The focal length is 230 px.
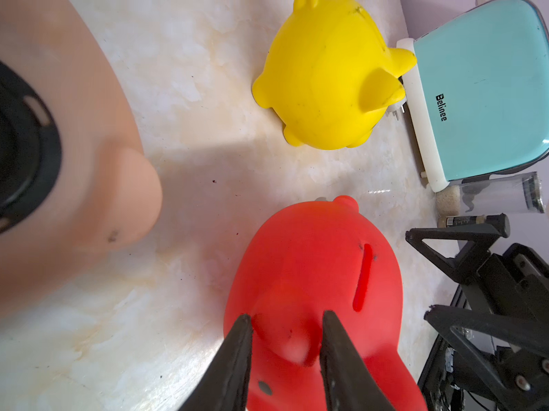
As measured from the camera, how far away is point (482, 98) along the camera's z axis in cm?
35.4

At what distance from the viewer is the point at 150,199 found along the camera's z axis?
72 mm

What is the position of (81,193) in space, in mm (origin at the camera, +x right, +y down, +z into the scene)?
(-51, -3, 63)

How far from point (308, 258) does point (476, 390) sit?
0.46 metres

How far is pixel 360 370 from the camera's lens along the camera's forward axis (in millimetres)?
66

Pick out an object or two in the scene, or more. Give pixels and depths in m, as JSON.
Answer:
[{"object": "mint-green toaster", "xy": [486, 95], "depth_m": 0.350}]

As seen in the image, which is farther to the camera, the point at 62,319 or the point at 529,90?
the point at 529,90

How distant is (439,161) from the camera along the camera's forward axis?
407 millimetres

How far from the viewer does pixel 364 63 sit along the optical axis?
0.16m

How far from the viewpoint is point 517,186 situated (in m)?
0.39

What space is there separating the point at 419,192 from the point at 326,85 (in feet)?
1.21

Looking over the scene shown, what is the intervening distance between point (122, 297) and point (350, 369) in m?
0.14

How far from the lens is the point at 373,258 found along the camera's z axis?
12.0 centimetres

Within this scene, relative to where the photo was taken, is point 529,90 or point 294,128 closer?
point 294,128

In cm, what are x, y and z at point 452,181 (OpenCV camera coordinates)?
(37.5, -4.8, 46.9)

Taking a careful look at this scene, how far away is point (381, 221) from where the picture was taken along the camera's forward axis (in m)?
0.34

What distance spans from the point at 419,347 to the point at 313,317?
39.3 cm

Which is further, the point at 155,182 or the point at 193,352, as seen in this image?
the point at 193,352
